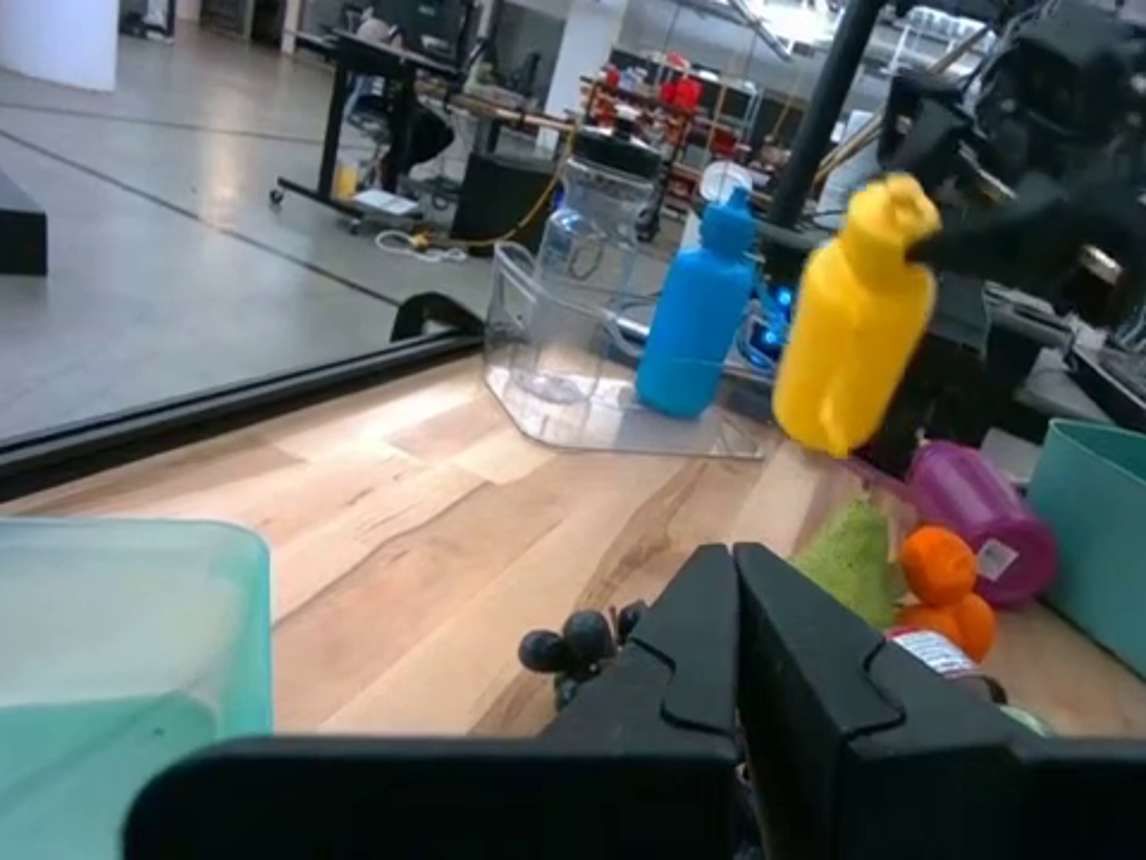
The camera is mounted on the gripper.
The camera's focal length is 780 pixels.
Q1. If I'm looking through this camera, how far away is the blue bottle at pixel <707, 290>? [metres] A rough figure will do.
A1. The camera is 0.62m from the blue bottle at pixel <707, 290>.

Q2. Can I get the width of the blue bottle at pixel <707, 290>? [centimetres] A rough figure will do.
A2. Around 7cm across.

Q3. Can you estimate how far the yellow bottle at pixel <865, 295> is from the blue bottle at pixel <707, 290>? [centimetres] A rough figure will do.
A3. About 25cm, straight-line.

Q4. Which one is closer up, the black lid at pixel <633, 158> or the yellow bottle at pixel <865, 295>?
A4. The yellow bottle is closer to the camera.

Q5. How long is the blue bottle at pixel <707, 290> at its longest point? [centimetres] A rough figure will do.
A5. My estimate is 19cm.

